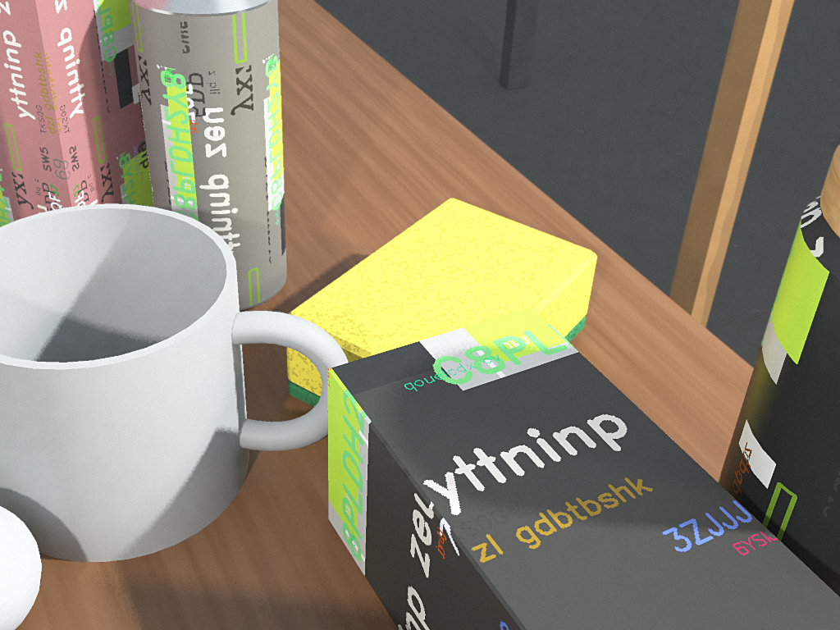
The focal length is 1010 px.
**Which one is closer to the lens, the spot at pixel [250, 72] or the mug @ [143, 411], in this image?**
mug @ [143, 411]

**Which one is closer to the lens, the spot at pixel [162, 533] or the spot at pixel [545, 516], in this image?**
spot at pixel [545, 516]

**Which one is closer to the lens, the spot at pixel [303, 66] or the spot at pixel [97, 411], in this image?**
spot at pixel [97, 411]

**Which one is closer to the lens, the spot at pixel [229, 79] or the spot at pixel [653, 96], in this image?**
spot at pixel [229, 79]

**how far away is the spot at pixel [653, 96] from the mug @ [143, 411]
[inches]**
111.9

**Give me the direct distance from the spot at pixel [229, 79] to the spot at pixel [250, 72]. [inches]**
0.3

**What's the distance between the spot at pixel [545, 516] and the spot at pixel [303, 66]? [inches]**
17.7

